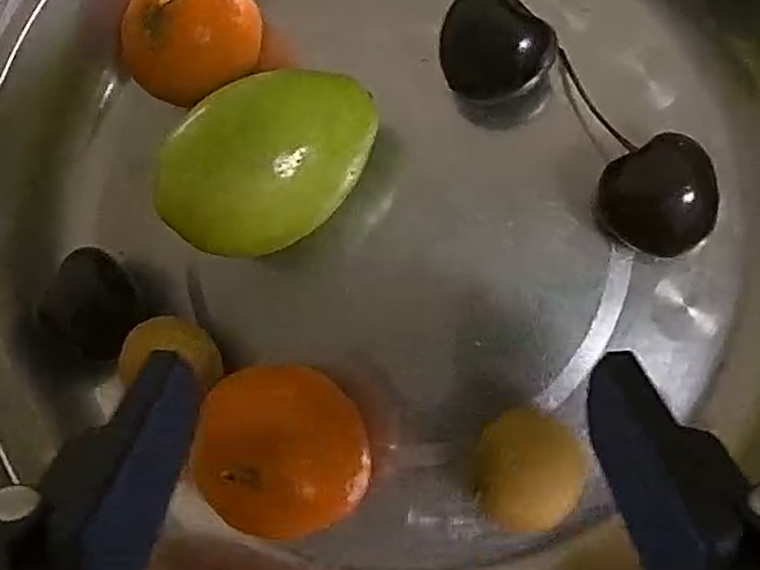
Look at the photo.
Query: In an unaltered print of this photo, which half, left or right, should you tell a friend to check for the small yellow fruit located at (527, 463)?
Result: right
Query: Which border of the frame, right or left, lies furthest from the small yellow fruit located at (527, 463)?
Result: left
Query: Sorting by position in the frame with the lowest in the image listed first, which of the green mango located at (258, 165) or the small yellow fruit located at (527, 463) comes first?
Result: the small yellow fruit
